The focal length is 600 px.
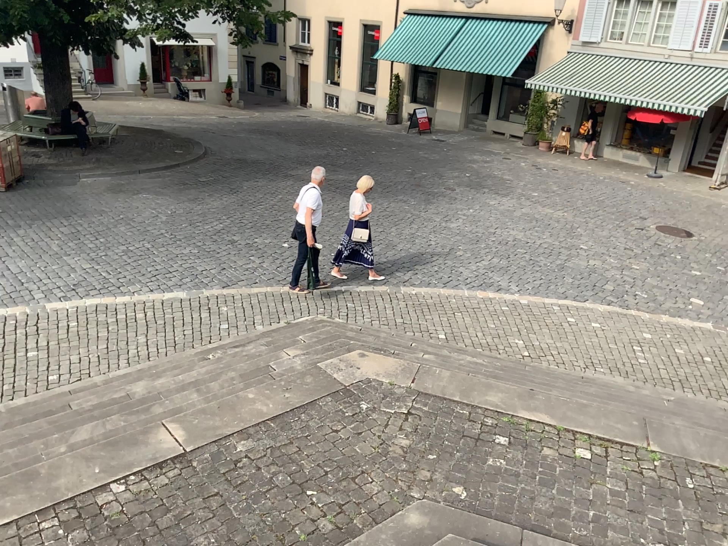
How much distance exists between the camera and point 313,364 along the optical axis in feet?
15.0

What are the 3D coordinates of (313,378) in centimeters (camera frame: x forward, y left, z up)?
(437, 33, -76)

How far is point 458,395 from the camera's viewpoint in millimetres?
4223

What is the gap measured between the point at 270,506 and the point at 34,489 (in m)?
1.23

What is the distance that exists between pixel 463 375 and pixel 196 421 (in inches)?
76.0

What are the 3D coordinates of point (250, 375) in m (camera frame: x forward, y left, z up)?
(4.50, 0.80, -0.76)

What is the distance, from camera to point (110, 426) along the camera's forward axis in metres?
3.88

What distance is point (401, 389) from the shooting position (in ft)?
13.9

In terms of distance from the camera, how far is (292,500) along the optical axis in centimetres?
317

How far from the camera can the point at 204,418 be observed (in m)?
3.86

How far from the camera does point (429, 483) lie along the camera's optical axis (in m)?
3.36

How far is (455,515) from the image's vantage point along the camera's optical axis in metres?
2.99

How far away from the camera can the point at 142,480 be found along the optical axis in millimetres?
3291

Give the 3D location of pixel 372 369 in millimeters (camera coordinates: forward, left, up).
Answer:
(4469, -107, -713)
